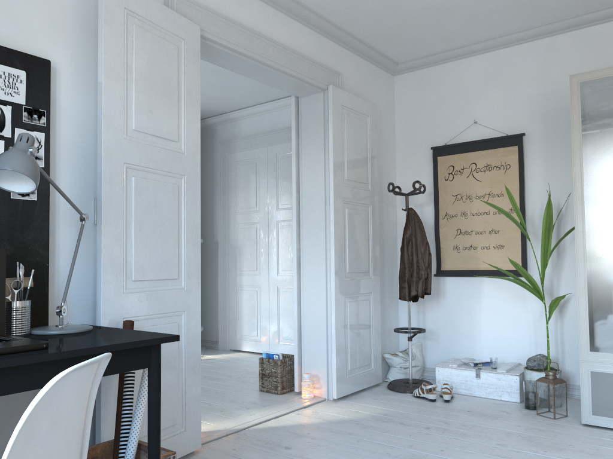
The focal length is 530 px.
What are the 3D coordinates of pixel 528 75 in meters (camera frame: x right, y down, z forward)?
(1.76, -1.30, 4.21)

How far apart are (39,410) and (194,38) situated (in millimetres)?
2426

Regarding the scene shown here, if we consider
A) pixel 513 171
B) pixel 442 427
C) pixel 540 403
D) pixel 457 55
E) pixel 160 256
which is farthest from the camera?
pixel 457 55

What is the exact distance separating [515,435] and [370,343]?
1.43 meters

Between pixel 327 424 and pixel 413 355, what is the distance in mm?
1437

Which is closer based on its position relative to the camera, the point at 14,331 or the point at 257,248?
the point at 14,331

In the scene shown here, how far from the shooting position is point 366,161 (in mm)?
4332

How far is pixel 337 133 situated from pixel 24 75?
2284 mm

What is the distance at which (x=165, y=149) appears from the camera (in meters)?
2.70

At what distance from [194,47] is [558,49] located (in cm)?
283

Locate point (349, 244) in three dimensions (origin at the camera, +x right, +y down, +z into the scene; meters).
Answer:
(0.33, 0.04, 4.09)

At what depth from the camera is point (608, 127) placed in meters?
5.81

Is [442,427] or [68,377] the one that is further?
[442,427]

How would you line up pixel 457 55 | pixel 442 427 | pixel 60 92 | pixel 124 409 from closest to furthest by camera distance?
pixel 124 409 → pixel 60 92 → pixel 442 427 → pixel 457 55

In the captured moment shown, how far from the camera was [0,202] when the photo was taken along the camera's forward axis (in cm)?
212

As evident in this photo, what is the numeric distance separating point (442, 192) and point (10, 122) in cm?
339

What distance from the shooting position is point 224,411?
3650mm

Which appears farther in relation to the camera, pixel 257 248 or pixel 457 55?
pixel 257 248

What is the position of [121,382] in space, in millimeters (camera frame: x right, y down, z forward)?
(-792, 614, 2275)

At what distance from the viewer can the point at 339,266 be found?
156 inches

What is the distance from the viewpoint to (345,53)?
4.30 m

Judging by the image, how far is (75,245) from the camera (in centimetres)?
243

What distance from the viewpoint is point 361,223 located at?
4237 mm
